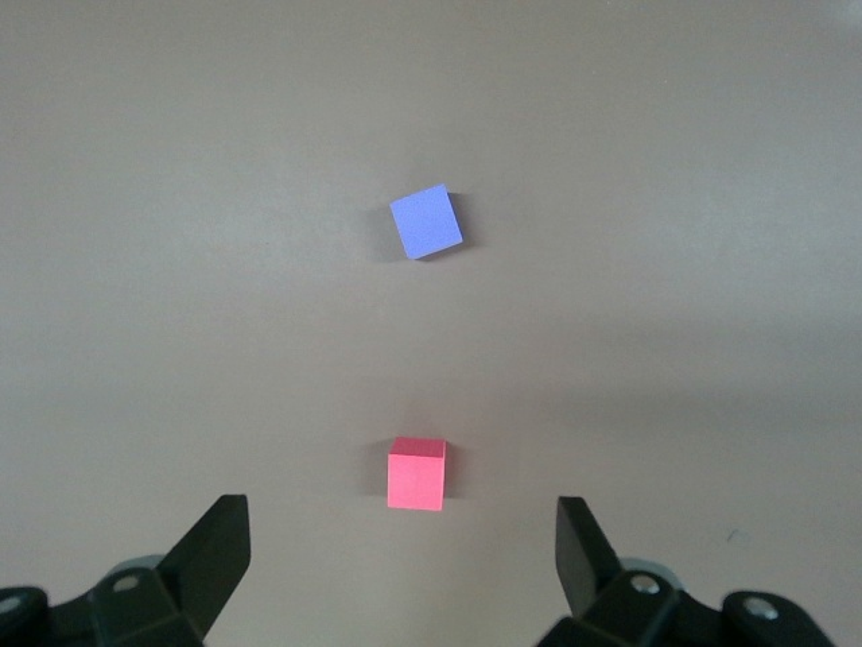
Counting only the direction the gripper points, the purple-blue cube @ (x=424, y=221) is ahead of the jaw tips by 390 millimeters.
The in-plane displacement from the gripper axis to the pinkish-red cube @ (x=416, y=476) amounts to 11 millimeters to the left and 136 millimeters down.
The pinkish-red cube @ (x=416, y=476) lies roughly 423 millimeters from the fingertips.
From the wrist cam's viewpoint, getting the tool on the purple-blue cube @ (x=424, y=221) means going up.
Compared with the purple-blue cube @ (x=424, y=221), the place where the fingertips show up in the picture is lower.
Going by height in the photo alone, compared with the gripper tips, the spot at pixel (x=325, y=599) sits lower.
